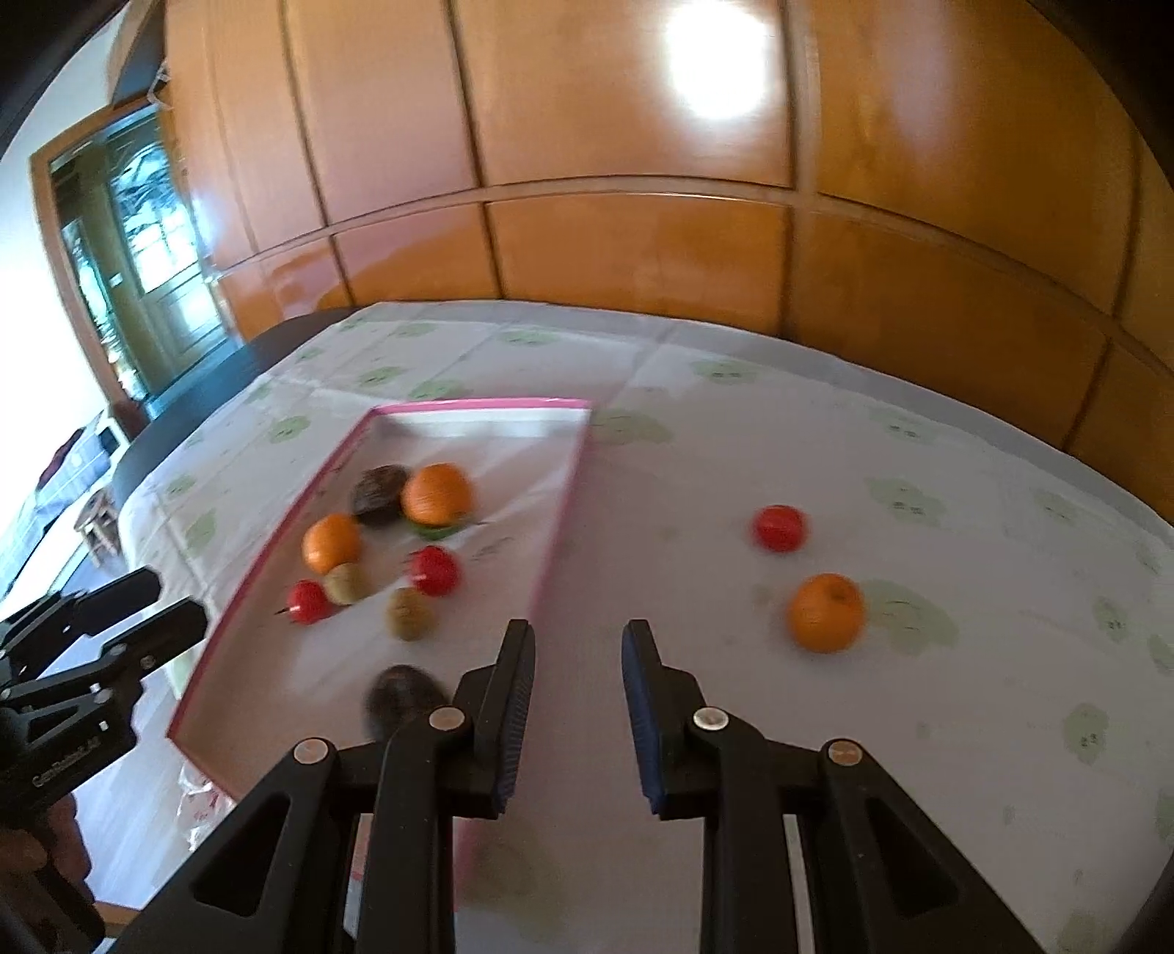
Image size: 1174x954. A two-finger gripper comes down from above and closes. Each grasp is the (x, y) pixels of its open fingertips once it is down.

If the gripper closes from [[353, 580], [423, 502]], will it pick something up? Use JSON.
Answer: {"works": false, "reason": "finger_hits_object"}

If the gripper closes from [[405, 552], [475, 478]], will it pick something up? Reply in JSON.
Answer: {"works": true}

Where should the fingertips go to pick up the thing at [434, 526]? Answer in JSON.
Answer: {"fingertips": [[387, 549], [504, 484]]}

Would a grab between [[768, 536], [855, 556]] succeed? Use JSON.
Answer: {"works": false, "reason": "finger_hits_object"}

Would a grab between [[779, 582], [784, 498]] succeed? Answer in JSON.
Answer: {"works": true}

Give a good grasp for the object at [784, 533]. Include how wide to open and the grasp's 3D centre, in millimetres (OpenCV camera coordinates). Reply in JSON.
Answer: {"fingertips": [[766, 580], [781, 497]], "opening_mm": 66, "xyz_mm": [114, 13, 245]}

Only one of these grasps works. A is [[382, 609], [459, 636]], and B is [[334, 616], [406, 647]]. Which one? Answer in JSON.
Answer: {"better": "A", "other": "finger_hits_object"}

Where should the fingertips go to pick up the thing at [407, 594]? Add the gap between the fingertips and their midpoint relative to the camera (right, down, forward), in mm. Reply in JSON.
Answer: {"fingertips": [[382, 651], [449, 600]], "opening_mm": 47, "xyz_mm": [-86, 60, 224]}

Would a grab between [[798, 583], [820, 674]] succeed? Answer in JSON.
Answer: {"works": true}

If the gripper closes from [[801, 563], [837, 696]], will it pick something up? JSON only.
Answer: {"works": true}

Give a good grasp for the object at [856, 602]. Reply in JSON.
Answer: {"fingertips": [[773, 591], [864, 659]]}

